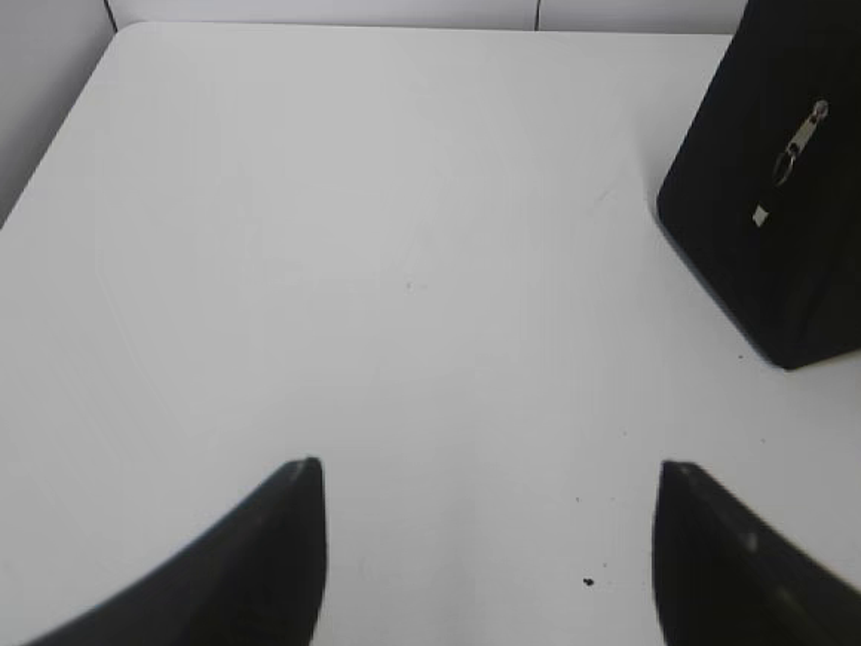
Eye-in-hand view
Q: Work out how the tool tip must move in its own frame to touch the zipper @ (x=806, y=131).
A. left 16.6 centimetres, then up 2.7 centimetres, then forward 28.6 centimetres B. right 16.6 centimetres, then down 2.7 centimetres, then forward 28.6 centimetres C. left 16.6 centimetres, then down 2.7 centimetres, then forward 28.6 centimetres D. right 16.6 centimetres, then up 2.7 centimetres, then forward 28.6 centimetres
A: D. right 16.6 centimetres, then up 2.7 centimetres, then forward 28.6 centimetres
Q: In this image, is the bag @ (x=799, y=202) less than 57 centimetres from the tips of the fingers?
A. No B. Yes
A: B. Yes
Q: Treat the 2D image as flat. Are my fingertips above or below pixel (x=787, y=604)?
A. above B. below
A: A. above
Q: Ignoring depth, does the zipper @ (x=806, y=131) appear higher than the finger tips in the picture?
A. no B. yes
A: B. yes
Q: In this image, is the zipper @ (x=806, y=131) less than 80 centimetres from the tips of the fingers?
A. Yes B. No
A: A. Yes
